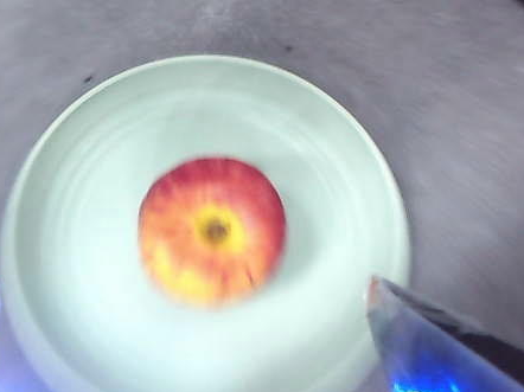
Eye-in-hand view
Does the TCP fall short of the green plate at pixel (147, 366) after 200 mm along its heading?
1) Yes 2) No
2)
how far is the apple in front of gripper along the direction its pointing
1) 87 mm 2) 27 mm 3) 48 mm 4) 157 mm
1)
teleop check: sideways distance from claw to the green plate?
left: 18 mm
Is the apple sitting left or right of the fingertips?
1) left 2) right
2)
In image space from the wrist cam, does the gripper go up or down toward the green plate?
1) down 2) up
1)
